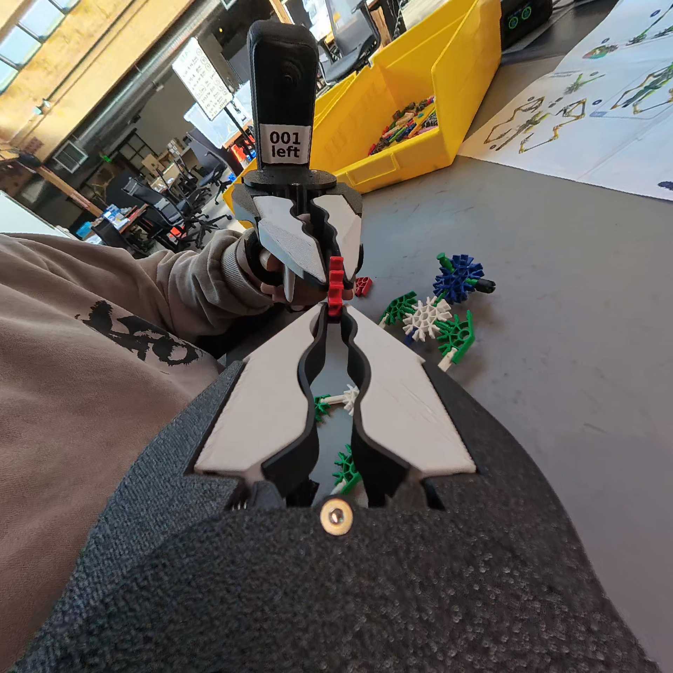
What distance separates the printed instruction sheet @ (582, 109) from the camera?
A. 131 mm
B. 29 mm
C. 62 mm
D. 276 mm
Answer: D
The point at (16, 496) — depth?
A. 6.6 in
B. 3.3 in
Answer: A
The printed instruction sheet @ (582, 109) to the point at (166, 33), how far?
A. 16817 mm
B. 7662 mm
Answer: B
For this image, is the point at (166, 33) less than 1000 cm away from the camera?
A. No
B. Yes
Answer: B
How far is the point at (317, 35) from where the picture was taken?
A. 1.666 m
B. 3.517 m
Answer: B
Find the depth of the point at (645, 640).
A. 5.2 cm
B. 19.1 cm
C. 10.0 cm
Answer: C
